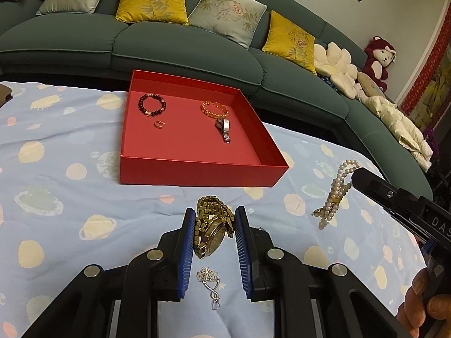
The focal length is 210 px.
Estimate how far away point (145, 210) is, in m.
0.233
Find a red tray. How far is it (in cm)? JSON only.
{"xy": [202, 176], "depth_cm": 26.9}
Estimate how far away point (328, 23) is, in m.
1.354
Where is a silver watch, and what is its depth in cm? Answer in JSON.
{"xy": [225, 130], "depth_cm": 38.6}
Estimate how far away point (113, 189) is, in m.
0.235
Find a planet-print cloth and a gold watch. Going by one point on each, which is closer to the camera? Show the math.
Planet-print cloth: pixel (46, 179), depth ~ 20.0 cm
Gold watch: pixel (211, 233), depth ~ 11.4 cm
Compare the depths: 11.4 < 20.0
Closer to the camera: gold watch
